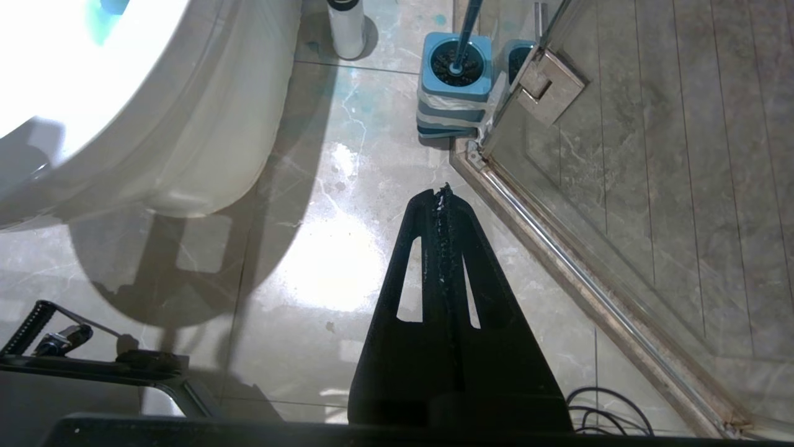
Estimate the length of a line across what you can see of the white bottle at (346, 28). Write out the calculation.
True span ≈ 5.7 cm
Edge pixels: (331, 30), (364, 27)
Apparent span = √((364 - 331)² + (30 - 27)²) = 33 px
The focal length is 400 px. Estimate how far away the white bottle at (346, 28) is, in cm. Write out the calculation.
Distance from the camera = focal length × true span / apparent span = 400 × 5.7 / 33 = 69.1 cm
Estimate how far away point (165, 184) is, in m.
0.43
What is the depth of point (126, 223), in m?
0.67
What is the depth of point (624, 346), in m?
0.65
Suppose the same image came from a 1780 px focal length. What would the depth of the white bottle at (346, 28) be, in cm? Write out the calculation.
Distance from the camera = focal length × true span / apparent span = 1780 × 5.7 / 33 = 307.5 cm
